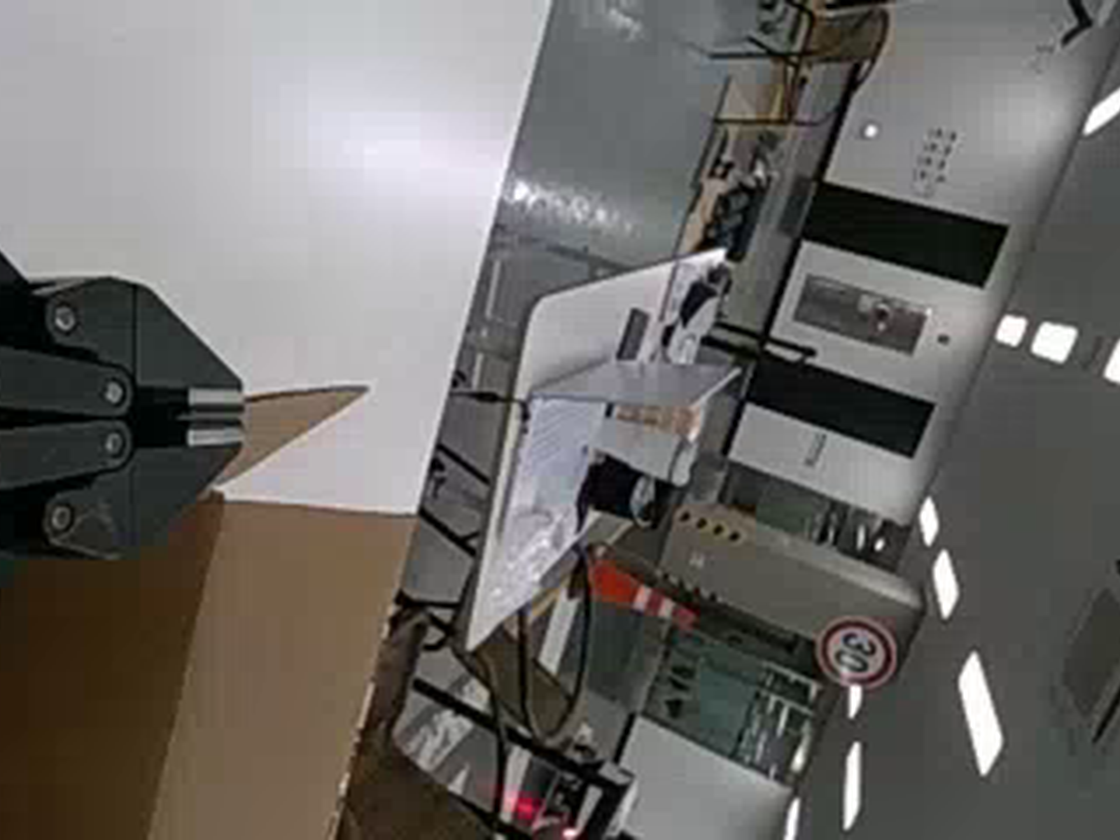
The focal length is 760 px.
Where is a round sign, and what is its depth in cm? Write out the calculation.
Location: (859, 645)
Edge pixels: (820, 654), (897, 654)
Size in the image = 897 - 820 = 77 px
Real size ~ 44.3 cm
Distance from the camera = focal length * real size / size in the image = 760 * 44.3 / 77 = 437.2 cm
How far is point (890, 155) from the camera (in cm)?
917.3
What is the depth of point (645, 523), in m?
1.67
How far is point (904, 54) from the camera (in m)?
8.92
